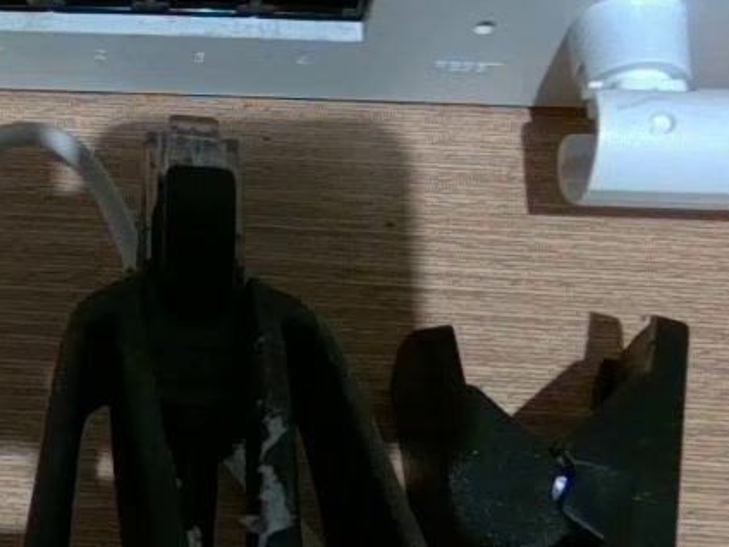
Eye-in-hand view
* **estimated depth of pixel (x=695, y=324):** 16 centimeters
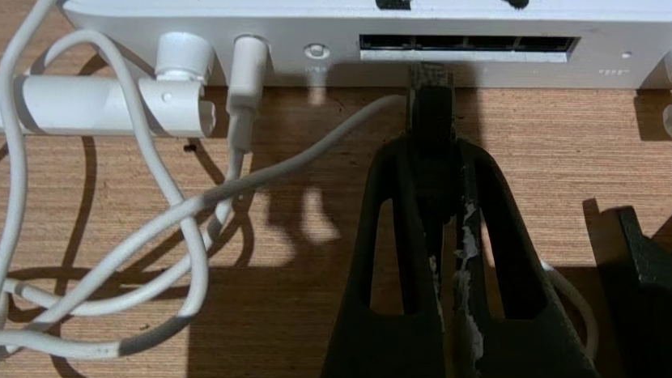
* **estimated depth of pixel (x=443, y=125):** 12 centimeters
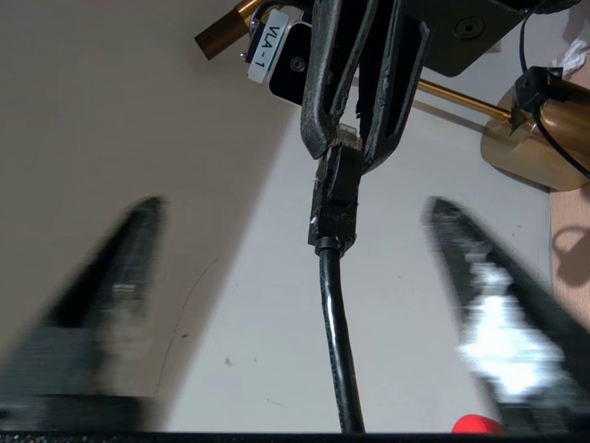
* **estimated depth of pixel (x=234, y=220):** 42 centimeters
